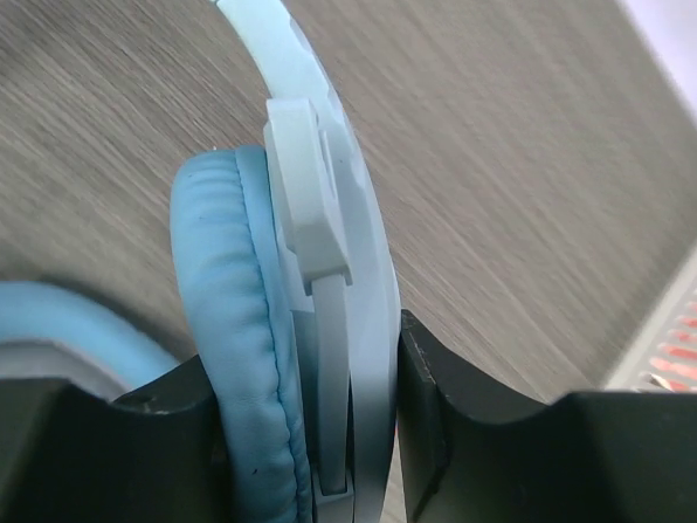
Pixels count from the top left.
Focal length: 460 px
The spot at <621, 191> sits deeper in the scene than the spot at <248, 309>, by 23.8 cm.
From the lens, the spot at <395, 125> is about 25.6 cm away.
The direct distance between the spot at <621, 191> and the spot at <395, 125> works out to 17.5 cm.
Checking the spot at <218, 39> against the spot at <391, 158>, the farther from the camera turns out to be the spot at <391, 158>.
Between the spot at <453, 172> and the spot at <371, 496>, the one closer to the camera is the spot at <371, 496>.
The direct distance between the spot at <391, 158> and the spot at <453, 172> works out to 4.1 cm.
